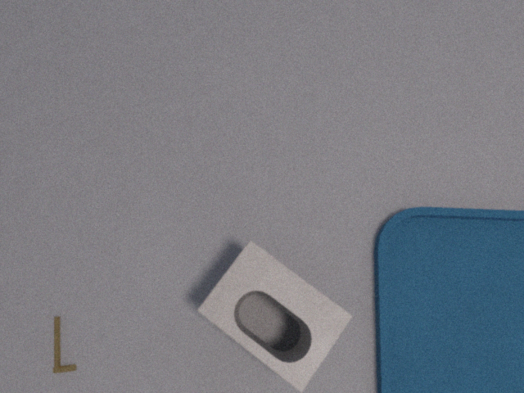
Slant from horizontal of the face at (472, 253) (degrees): 0 degrees
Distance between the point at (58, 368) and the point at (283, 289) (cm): 15 cm
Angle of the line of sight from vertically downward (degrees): 14 degrees
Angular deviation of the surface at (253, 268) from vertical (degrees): 90 degrees
